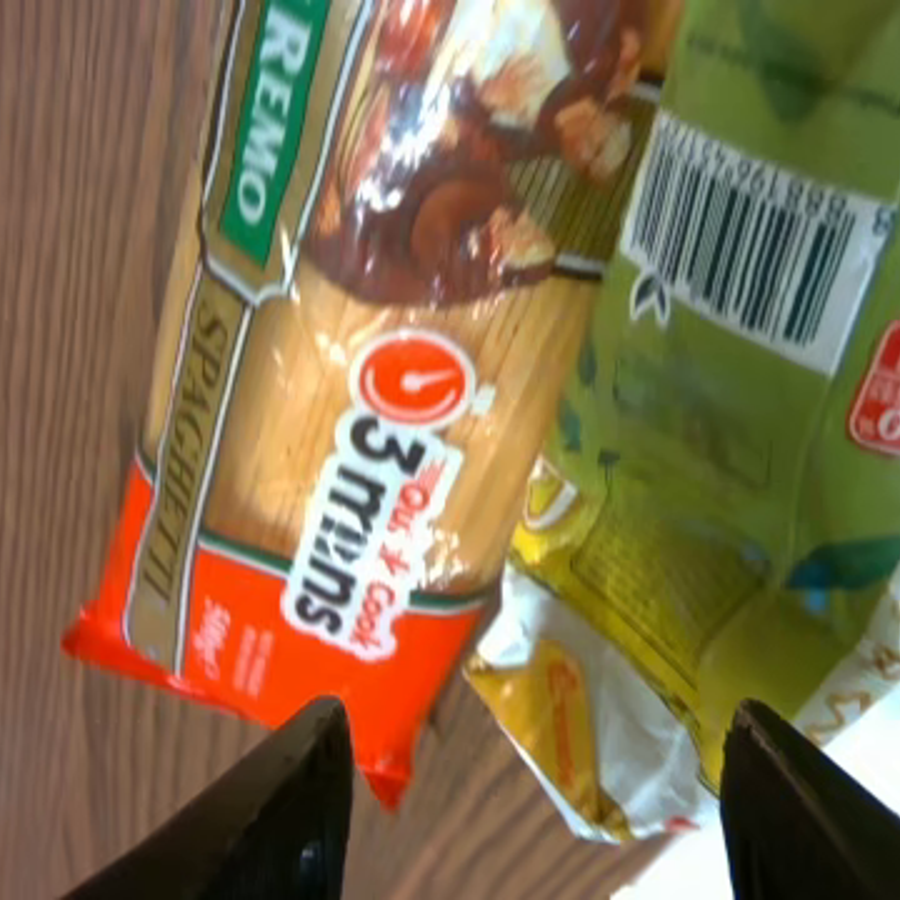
**Compute the distance along the gripper's forward axis from the finger tips to the green packet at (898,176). Use a full sentence.**
The remaining forward travel before the fingers are even with the green packet is 2.2 cm.

**What horizontal-and-vertical displacement aligns the gripper with the green packet? Use a full sentence.**
Before approaching the green packet, the arm must first move 4.1 cm right and 6.1 cm up.

